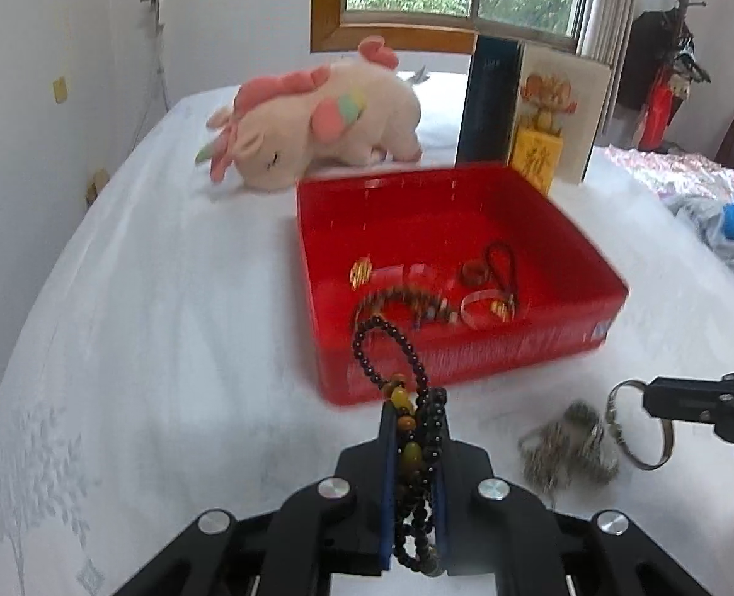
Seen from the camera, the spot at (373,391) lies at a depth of 0.263 m.
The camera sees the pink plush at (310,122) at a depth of 0.444 m.
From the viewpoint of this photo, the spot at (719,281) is 0.371 m away.
